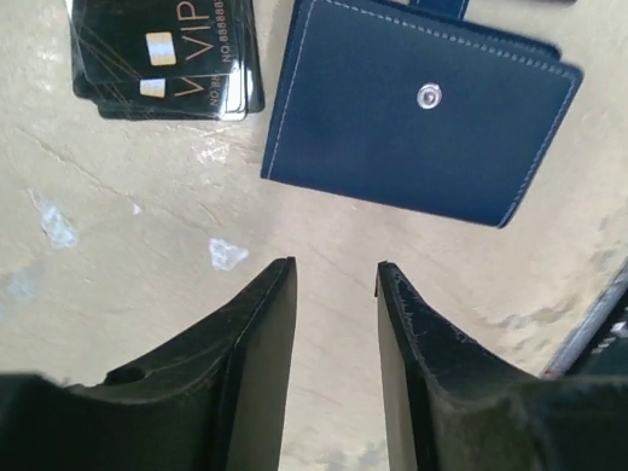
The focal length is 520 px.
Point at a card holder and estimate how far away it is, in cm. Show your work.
Location: (424, 97)
Edge pixels: (280, 77), (548, 144)
Apparent size = √((548 − 280)² + (144 − 77)²) = 276 px
Real size ≈ 10.4 cm
Distance from the camera = focal length × real size / apparent size = 520 × 10.4 / 276 = 19.6 cm
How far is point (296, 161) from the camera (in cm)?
19.6
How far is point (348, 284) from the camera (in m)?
0.242
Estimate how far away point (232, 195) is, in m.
0.218
